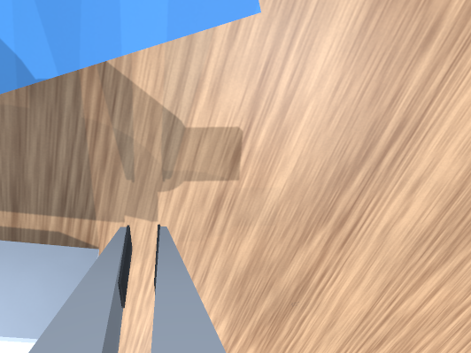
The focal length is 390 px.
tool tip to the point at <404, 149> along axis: 1.2 cm
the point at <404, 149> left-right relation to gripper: right
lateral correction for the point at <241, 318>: right
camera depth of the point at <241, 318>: 17.9 cm
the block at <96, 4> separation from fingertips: 8.0 cm
